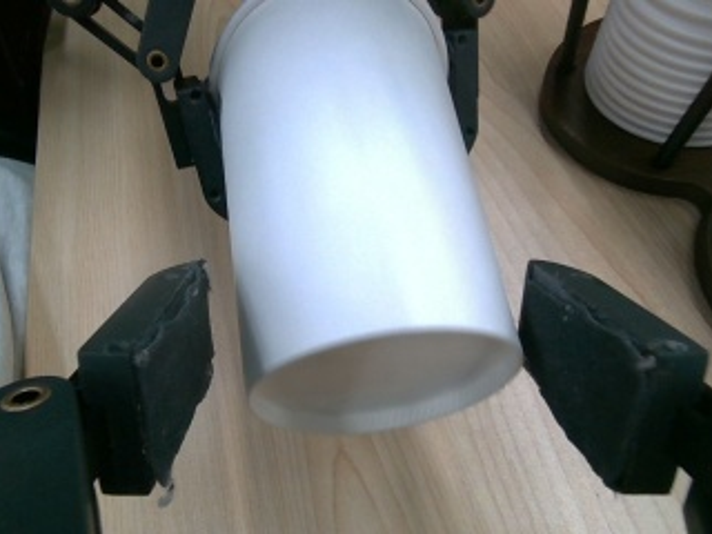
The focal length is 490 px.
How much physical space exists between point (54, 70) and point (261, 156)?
299 mm

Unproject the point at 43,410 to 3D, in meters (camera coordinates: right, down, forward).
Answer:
(-0.040, 0.018, 0.059)

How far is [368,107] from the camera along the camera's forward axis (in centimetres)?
9.9

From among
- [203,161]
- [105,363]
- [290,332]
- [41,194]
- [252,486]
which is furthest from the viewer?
[41,194]

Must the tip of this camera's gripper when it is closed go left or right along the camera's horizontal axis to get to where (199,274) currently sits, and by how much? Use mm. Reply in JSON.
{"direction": "left", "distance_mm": 31}

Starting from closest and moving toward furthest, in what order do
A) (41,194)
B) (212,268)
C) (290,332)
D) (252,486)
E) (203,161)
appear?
(290,332), (203,161), (252,486), (212,268), (41,194)

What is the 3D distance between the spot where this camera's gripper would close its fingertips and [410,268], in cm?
2.8

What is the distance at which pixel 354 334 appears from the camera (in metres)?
0.082

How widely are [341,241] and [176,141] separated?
7.0 centimetres

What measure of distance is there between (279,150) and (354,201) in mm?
21

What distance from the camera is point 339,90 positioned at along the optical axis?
10.1 centimetres

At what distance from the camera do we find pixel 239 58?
0.380 ft

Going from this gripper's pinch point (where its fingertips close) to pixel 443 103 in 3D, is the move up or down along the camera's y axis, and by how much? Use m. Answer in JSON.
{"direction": "up", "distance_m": 0.043}

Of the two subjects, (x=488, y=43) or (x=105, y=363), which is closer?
(x=105, y=363)

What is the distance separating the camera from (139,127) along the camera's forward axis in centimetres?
27.3

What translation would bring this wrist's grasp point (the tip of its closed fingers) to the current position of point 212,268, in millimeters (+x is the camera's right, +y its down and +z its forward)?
(-69, -6, 108)

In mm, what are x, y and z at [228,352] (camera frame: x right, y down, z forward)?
(-54, 36, 200)

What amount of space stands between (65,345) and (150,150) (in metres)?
0.115

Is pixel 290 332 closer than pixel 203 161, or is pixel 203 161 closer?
pixel 290 332

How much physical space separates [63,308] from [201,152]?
14.5cm

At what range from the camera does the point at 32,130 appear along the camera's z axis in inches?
11.99

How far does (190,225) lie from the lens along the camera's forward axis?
0.768ft

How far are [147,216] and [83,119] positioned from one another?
0.098 meters

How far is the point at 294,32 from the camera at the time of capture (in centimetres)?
10.9

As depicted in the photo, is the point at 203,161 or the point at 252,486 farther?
the point at 252,486

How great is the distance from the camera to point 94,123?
280mm

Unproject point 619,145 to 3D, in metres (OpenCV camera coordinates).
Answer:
(0.110, -0.051, 0.209)
